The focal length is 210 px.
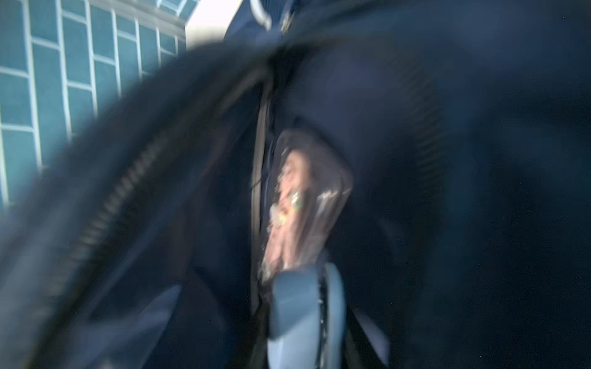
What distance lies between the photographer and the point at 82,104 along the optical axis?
0.44 m

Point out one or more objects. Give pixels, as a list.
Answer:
- clear packet (304,204)

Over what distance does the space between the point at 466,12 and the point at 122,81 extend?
2.161 feet

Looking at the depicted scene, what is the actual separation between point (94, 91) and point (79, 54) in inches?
2.70

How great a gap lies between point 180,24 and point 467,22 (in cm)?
70.0

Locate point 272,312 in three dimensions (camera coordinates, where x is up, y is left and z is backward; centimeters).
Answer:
(-4.4, 1.1, -8.1)

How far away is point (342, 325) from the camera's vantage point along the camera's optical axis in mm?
77

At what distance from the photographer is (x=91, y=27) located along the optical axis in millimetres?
444

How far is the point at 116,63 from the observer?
0.47m

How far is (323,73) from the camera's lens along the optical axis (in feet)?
0.28

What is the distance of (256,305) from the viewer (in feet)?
0.52

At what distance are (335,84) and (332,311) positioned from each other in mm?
79

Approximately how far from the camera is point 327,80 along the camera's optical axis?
0.270 feet

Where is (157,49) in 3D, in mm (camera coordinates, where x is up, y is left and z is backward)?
(341, 361, -524)

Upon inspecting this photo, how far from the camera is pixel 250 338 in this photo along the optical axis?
0.235ft
